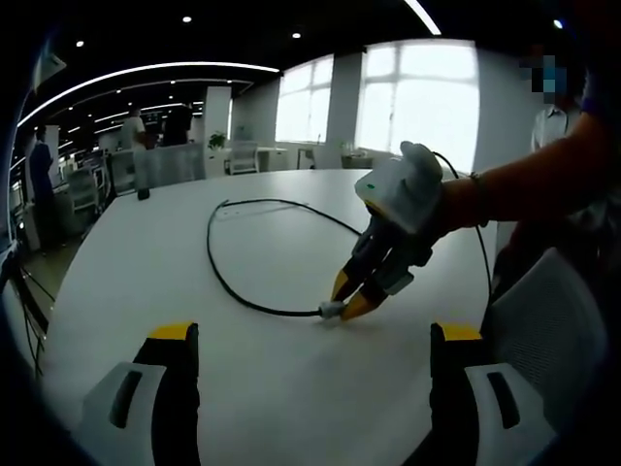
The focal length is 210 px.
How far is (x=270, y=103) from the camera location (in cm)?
489.7

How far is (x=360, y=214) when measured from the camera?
62.0 cm

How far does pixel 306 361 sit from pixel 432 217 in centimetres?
19.1

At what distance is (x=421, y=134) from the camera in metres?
2.17

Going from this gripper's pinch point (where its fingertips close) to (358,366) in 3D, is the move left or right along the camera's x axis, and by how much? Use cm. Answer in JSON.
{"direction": "right", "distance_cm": 4.5}

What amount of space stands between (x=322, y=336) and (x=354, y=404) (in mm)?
93

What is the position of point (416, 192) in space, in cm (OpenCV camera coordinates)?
(8.5, -3.5, 15.1)

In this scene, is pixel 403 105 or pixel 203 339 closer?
pixel 203 339

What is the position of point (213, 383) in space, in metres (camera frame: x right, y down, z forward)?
(-0.099, 0.147, 0.145)

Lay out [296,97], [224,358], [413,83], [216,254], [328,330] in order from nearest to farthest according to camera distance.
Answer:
[224,358] < [328,330] < [216,254] < [413,83] < [296,97]

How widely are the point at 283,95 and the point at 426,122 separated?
409.4cm

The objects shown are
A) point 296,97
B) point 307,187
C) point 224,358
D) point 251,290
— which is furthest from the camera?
point 296,97

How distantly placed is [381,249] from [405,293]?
0.12 metres

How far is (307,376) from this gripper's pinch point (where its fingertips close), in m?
0.10

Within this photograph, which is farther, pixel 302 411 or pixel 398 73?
pixel 398 73

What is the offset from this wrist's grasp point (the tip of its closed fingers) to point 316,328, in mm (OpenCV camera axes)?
(1, 55, 116)

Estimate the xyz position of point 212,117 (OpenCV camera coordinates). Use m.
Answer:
(-3.095, -3.573, 4.955)

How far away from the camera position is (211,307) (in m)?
0.24

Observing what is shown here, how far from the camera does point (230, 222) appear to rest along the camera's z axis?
48.4cm

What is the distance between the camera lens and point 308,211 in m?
0.60

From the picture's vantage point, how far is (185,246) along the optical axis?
0.37 meters

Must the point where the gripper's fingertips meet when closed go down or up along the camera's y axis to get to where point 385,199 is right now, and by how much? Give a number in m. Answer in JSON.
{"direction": "up", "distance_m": 0.088}

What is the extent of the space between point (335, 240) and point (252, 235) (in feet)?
0.60

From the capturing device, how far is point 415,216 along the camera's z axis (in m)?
0.16

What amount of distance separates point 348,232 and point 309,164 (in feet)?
10.93

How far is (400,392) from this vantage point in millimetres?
150

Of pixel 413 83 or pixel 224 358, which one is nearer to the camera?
pixel 224 358
